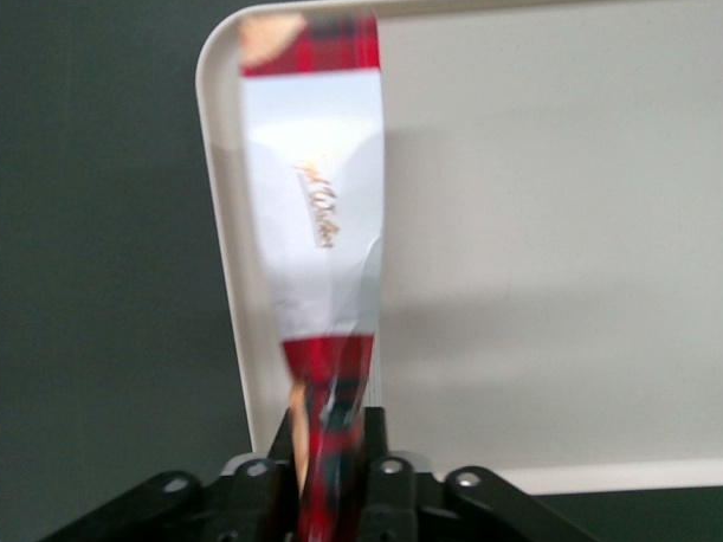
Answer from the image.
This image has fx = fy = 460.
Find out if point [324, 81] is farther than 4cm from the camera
yes
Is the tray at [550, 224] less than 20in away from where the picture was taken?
yes
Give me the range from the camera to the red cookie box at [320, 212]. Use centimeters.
10.7cm
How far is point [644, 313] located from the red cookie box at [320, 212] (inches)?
8.8in
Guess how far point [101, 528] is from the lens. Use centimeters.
9.4cm
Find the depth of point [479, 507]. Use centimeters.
9.7cm
